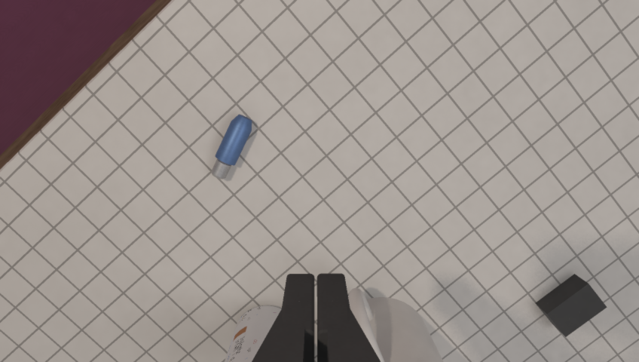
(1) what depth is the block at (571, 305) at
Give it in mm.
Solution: It's 341 mm away.
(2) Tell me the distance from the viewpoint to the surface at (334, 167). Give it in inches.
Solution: Around 13.1 in.
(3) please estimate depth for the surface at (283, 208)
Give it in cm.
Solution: Approximately 34.0 cm.
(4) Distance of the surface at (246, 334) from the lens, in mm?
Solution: About 314 mm from the camera.
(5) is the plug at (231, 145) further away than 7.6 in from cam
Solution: yes
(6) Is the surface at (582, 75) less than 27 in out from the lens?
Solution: yes
